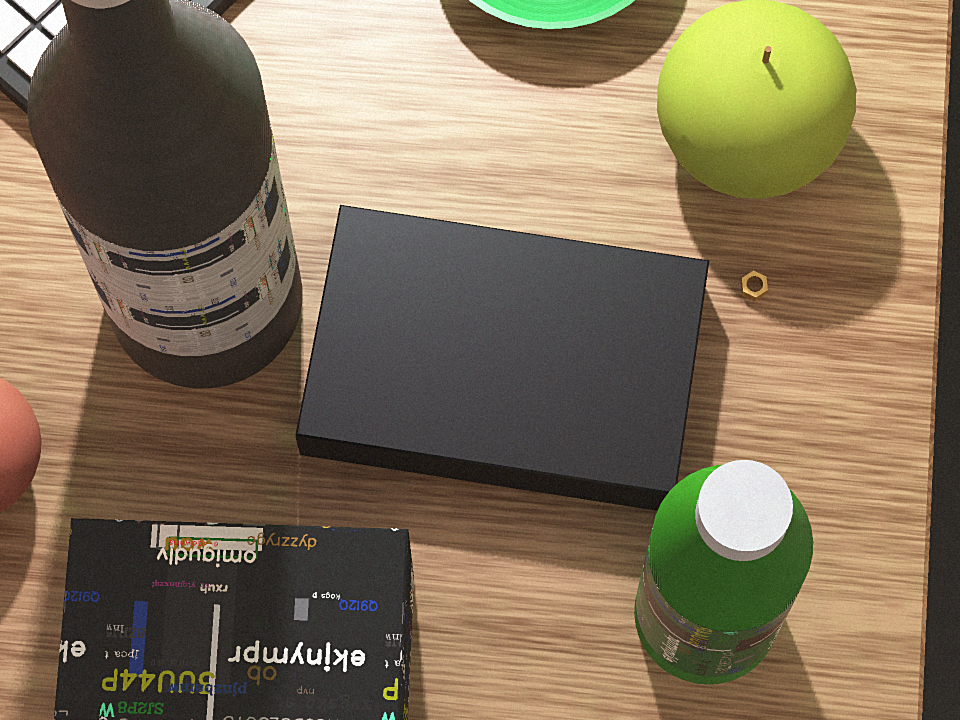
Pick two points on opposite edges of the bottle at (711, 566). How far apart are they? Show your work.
Real span ≈ 5.2 cm
Endpoints: (650, 536), (791, 605)
Span in pixels = sqrt((791 - 650)^2 + (605 - 536)^2) = 157 px
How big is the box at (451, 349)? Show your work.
Real span ≈ 14.2 cm
Endpoints: (316, 329), (690, 386)
Span in pixels = sqrt((690 - 316)^2 + (386 - 329)^2) = 378 px
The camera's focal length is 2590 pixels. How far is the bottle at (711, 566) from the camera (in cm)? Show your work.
Depth = focal length * real span / span in pixels = 2590 * 5.2 / 157 = 85.8 cm
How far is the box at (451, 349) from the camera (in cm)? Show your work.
Depth = focal length * real span / span in pixels = 2590 * 14.2 / 378 = 97.3 cm
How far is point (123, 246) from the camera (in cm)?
85.6
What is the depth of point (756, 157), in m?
0.969
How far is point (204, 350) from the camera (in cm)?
95.6
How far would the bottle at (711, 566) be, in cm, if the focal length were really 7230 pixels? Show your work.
Depth = focal length * real span / span in pixels = 7230 * 5.2 / 157 = 239.5 cm
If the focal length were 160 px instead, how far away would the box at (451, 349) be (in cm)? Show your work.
Depth = focal length * real span / span in pixels = 160 * 14.2 / 378 = 6.0 cm
